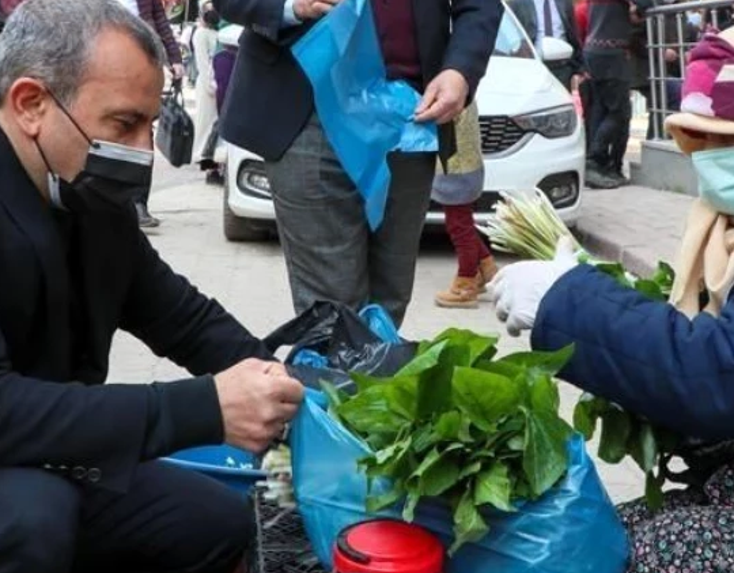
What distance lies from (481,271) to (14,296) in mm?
4503

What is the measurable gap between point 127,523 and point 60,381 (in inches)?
11.0

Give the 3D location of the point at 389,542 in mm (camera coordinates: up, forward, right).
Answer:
(-385, 2091, 35)

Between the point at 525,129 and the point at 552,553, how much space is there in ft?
19.6

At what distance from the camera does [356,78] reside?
3.36m

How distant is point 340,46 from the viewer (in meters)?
3.24

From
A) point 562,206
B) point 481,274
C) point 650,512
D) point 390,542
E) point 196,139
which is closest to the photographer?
point 390,542

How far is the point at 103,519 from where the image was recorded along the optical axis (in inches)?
98.1

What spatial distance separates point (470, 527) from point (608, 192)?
843 centimetres

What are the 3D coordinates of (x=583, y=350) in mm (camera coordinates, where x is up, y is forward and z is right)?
(-104, 2212, 352)

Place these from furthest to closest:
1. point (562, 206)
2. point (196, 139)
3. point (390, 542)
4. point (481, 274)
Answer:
point (196, 139)
point (562, 206)
point (481, 274)
point (390, 542)

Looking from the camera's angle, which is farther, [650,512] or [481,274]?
[481,274]

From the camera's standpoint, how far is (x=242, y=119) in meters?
3.47

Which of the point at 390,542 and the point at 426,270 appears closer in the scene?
the point at 390,542

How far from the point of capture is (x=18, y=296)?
7.58ft

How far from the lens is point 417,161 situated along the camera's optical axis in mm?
3559

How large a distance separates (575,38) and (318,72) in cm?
939

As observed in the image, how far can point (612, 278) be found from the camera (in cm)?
237

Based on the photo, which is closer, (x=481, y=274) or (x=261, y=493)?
(x=261, y=493)

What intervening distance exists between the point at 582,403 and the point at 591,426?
0.05m

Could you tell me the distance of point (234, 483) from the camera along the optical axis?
305cm

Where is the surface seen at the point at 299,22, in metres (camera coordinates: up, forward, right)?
(0.63, 3.30, -0.16)

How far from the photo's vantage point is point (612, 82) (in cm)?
1075
